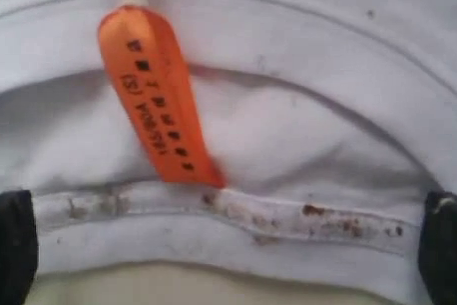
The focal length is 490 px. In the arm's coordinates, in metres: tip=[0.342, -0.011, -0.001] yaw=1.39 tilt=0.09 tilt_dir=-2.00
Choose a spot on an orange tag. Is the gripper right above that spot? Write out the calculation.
Orange tag: at (147, 70)
Spot straight below the gripper: (237, 197)
Gap right in the picture ≈ -0.020 m
Gap up in the picture ≈ 0.038 m
Picture right, in the arm's axes = (cos(yaw), sin(yaw)) = (cos(1.39), sin(1.39)) = (0.180, 0.984)
Picture up, in the arm's axes = (-sin(yaw), cos(yaw)) = (-0.984, 0.180)
Move = gap right × picture right + gap up × picture up = -0.020 × (0.180, 0.984) + 0.038 × (-0.984, 0.180) = (-0.041, -0.013) m
New position = tip + move = (0.342, -0.011) + (-0.041, -0.013) = (0.301, -0.024) m
Length of the move = √((-0.041)² + (-0.013)²) = 0.043 m
Lined up (within 0.02 m)? 0.043 ≥ 0.02, so no
